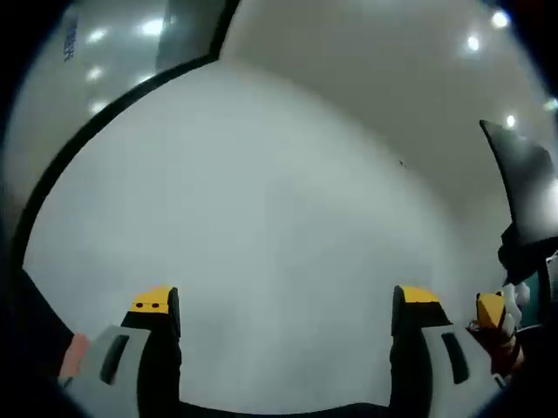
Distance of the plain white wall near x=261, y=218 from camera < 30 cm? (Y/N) N
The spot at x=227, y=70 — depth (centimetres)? 86.8 cm
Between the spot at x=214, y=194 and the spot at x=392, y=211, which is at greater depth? the spot at x=392, y=211
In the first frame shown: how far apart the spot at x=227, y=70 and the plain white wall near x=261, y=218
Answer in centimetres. 98.9 cm
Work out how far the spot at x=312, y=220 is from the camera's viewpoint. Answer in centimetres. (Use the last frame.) 59.5 cm
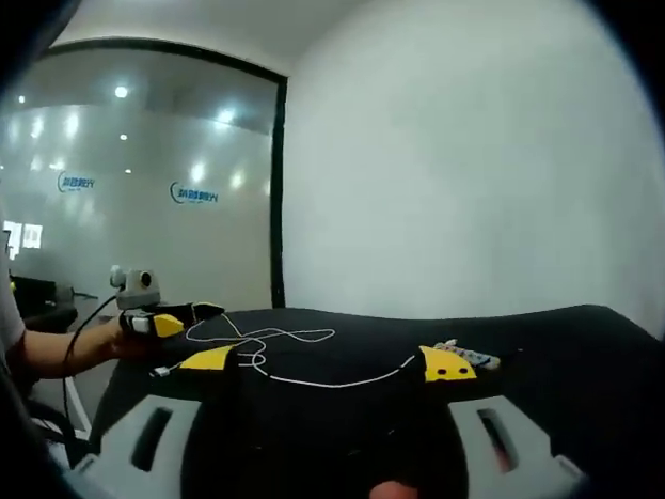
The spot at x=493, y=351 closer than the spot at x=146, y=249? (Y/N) Y
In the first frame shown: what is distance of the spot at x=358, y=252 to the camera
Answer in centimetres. 62.0 cm
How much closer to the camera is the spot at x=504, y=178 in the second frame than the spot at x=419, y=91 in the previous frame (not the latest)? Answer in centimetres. 45.8 cm
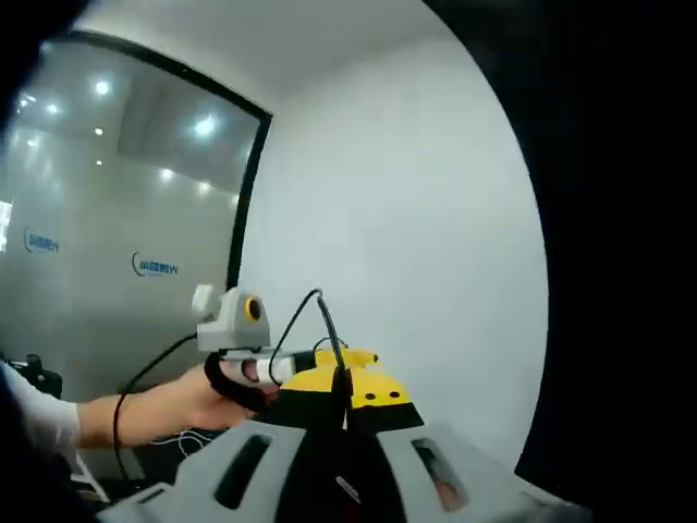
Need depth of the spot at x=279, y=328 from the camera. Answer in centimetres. 92.1 cm
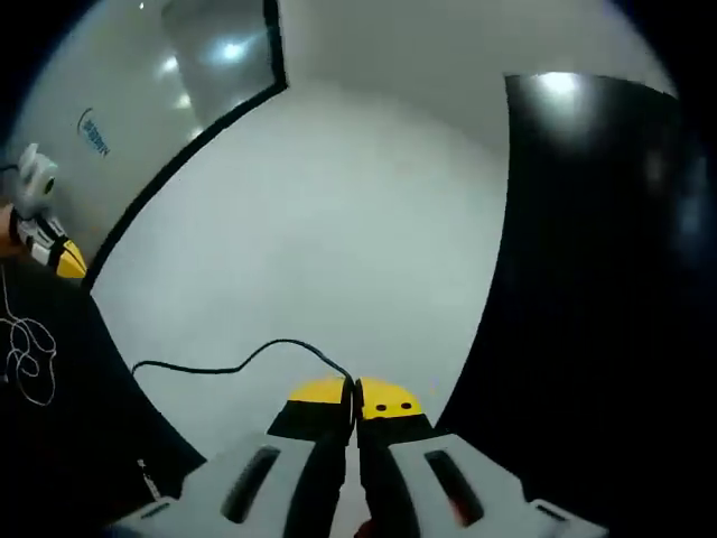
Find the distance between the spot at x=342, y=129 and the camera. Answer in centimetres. 96.0 cm
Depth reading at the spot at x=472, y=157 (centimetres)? 98.6 cm
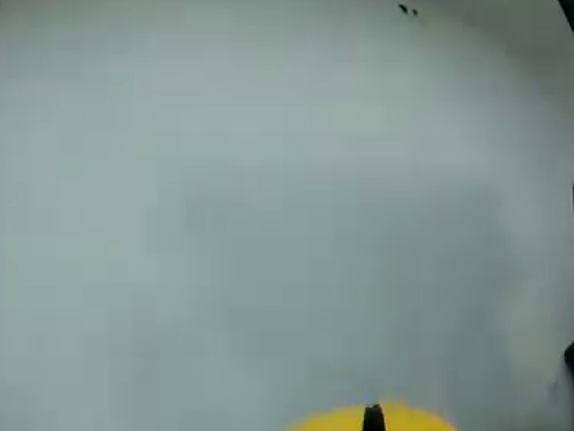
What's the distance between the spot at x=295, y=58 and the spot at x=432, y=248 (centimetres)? 64.3 cm
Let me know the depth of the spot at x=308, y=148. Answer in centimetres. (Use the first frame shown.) 78.0 cm
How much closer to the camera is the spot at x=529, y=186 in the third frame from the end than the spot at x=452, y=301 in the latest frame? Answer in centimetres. 24.4 cm
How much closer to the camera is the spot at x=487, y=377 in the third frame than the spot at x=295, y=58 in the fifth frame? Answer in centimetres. 37.6 cm
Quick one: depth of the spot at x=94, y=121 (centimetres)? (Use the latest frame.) 60.7 cm
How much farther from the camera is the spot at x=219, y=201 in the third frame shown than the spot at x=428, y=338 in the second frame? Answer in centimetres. 66.6 cm
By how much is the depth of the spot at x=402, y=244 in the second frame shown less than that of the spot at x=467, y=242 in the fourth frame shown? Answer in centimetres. 14.2 cm
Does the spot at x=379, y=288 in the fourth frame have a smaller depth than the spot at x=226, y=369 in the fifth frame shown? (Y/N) N
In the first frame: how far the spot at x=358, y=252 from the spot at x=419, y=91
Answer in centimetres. 131.4 cm
